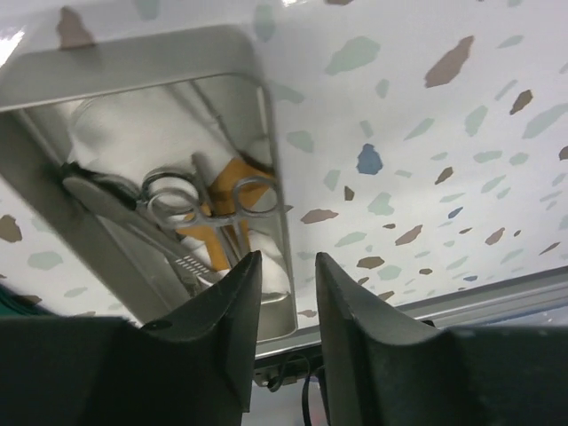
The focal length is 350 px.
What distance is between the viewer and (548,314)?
1.364 ft

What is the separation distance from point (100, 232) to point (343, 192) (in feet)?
0.40

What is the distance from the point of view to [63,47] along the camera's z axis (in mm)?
109

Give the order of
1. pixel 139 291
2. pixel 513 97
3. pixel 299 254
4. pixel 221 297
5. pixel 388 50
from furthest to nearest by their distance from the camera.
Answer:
pixel 299 254
pixel 139 291
pixel 513 97
pixel 388 50
pixel 221 297

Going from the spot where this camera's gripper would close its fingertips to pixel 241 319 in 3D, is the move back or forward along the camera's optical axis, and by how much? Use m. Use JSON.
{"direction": "back", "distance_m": 0.058}

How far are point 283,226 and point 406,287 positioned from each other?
154 millimetres

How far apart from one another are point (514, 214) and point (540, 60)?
0.12m

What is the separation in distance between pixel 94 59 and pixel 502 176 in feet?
0.68

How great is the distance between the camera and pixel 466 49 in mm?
135

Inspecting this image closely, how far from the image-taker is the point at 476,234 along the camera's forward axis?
0.25m

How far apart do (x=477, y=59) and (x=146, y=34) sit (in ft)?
0.41

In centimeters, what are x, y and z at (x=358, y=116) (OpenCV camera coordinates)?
(2.9, -4.4, 15.1)

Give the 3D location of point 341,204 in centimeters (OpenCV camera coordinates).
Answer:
(2.8, -0.8, 19.4)

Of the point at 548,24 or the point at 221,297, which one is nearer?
the point at 221,297

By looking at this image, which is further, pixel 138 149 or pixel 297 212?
pixel 297 212

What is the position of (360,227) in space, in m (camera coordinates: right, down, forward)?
(0.043, 0.006, 0.214)

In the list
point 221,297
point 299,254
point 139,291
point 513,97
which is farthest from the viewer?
point 299,254

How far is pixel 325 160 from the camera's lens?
0.17 m

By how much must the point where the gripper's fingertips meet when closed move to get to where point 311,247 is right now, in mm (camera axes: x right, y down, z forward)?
(15, 0, 72)

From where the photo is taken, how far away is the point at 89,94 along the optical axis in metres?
0.10

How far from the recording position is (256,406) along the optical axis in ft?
1.63

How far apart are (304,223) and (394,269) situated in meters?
0.10

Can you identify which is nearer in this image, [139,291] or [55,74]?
[55,74]

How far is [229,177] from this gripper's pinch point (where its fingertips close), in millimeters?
45

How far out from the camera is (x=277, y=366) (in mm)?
358

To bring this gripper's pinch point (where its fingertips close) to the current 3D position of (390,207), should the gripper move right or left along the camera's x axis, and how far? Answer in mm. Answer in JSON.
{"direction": "right", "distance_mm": 59}

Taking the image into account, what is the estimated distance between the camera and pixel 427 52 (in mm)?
133
